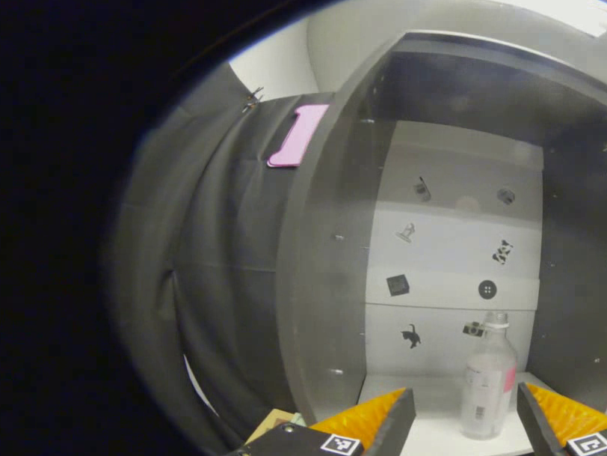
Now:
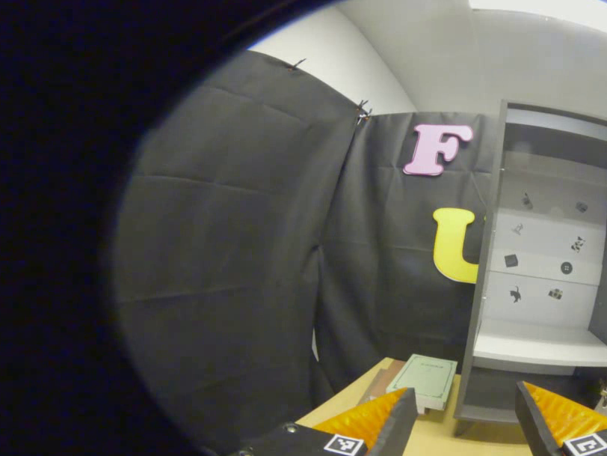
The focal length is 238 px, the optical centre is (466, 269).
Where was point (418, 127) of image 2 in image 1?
[300, 109]
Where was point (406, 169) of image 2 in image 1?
[271, 161]
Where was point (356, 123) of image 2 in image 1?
[241, 111]
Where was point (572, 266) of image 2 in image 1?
[496, 286]
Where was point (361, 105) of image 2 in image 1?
[255, 92]
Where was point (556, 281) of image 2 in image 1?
[472, 310]
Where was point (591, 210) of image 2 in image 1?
[521, 200]
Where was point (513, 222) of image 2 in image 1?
[400, 222]
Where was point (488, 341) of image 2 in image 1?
hidden
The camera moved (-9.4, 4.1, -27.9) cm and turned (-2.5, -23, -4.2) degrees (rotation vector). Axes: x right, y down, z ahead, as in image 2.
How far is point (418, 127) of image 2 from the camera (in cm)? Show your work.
Match in image 1: (300, 109)
Lens distortion: too large to triangulate
Depth ~ 97.4 cm
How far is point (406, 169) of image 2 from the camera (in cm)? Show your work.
Match in image 1: (271, 161)
Lens distortion: too large to triangulate
Depth ~ 97.8 cm
